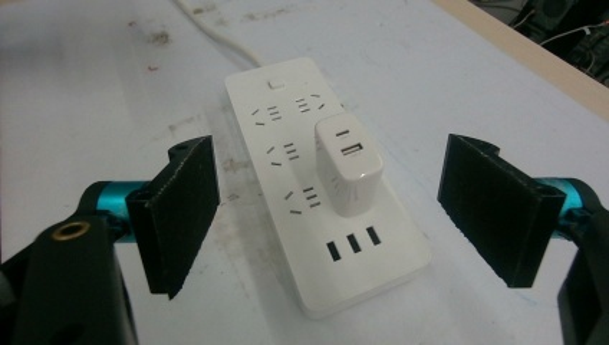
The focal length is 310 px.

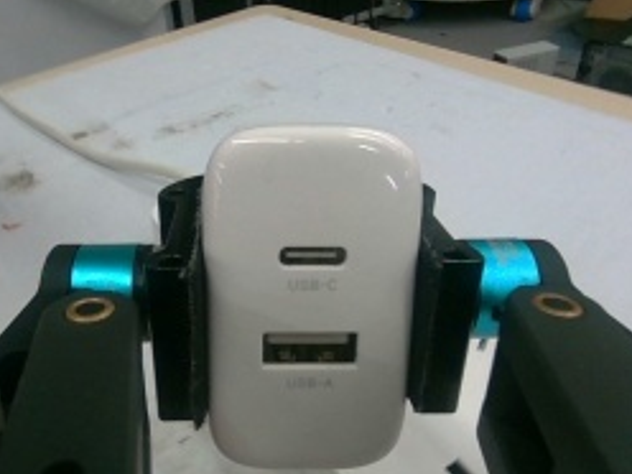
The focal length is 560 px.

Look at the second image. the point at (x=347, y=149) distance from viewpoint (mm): 89
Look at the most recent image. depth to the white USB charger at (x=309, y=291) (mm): 92
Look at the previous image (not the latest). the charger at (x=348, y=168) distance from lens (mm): 176
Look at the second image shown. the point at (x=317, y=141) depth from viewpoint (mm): 89
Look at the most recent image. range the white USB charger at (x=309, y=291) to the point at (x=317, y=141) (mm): 24
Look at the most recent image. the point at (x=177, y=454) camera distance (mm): 194
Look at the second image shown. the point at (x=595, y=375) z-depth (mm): 66
